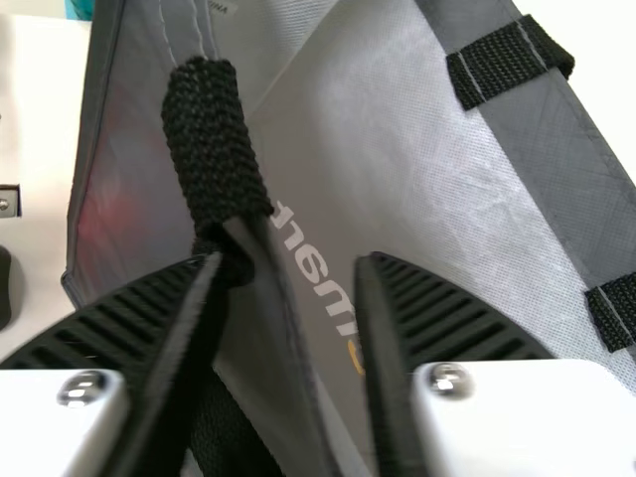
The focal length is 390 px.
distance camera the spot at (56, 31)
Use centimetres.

49.0 centimetres

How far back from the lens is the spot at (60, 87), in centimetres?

46.7 centimetres

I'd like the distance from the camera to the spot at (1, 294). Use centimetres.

37.1 centimetres

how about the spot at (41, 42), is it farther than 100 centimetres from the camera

no

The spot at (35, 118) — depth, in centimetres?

44.5 centimetres

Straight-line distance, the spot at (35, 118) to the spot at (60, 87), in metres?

0.051 metres

